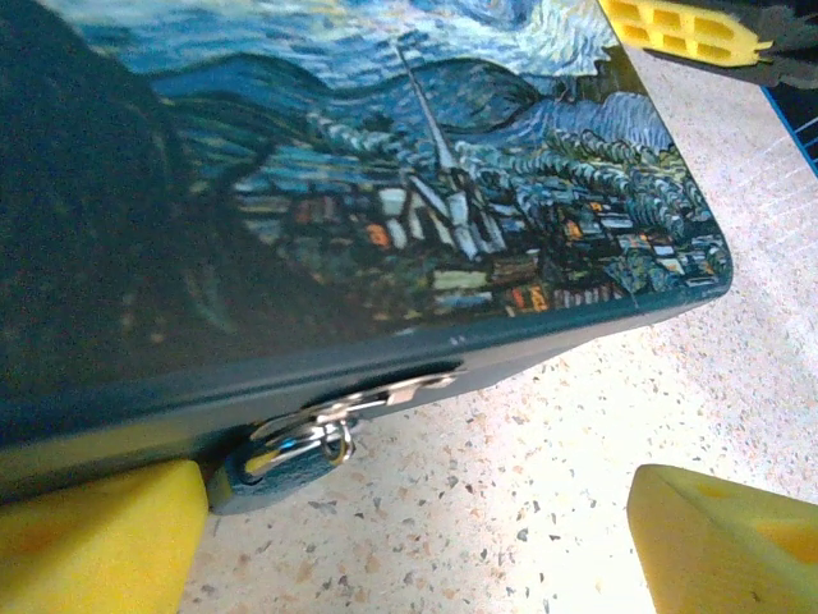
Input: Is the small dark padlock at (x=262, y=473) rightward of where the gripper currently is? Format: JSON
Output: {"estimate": false}
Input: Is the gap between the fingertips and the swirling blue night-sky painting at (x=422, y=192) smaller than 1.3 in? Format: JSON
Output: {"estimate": false}
